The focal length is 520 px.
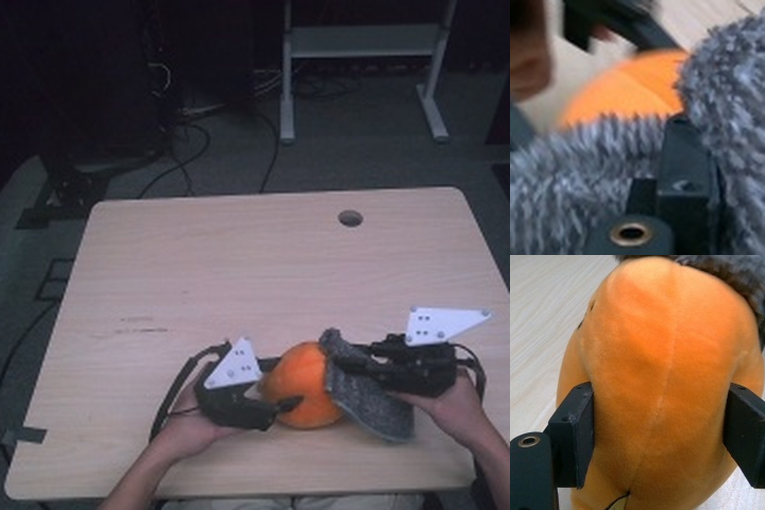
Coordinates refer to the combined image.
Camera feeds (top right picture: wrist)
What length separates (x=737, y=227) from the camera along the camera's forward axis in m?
0.078

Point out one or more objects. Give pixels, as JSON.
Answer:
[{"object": "orange toy", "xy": [626, 87]}]

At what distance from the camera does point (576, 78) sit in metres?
0.383

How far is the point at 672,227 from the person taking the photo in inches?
2.91

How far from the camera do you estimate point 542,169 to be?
96mm

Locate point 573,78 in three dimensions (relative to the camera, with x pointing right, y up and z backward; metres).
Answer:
(-0.045, 0.036, -0.383)

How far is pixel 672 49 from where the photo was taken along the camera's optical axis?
0.188 m

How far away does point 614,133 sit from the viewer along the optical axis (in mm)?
106

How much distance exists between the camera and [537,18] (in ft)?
0.829

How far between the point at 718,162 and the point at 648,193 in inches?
0.49

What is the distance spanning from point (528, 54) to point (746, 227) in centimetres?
19.4

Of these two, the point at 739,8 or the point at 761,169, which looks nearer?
the point at 761,169

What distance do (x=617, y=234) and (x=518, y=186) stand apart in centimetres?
2.9

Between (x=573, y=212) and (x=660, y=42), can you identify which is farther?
(x=660, y=42)

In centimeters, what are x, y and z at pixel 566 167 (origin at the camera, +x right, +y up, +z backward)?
(-1.3, -0.7, -9.7)

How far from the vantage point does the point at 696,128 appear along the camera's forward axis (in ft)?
0.298

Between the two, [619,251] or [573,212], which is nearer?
[619,251]
